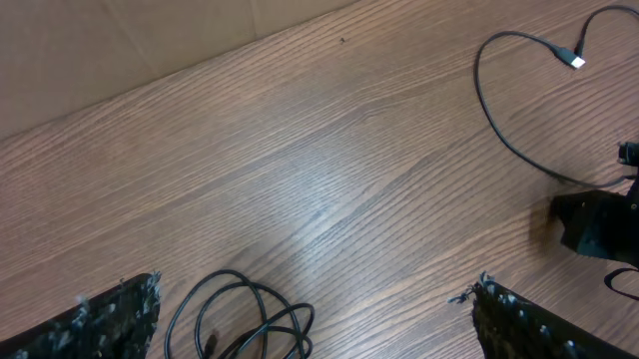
depth to pixel (24, 148): 400 mm
depth to pixel (559, 329): 65 mm
sensor-to-pixel (132, 127) distance: 416 mm
